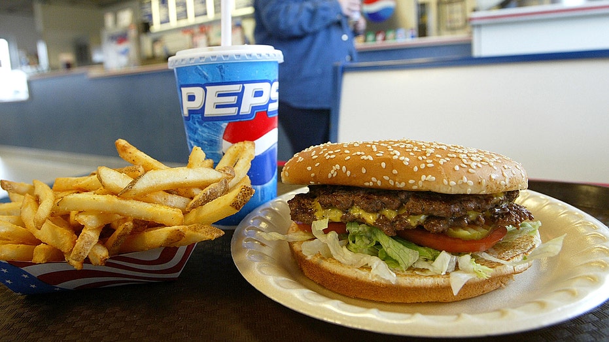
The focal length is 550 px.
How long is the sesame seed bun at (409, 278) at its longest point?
4.8 in
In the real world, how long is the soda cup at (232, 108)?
4.5 in
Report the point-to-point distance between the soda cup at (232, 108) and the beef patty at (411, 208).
5.6 in
